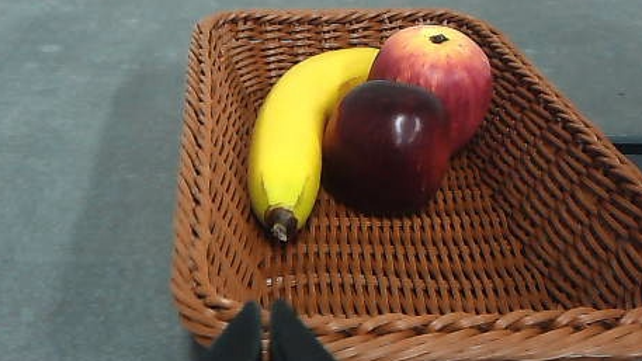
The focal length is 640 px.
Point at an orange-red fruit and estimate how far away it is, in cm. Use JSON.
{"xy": [439, 68], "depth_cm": 33.9}
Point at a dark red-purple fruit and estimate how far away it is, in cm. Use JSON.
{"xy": [389, 146], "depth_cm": 30.1}
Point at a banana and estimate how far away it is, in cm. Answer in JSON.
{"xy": [291, 139], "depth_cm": 31.8}
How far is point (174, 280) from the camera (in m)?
0.210
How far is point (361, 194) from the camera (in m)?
0.315
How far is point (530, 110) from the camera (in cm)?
34.2
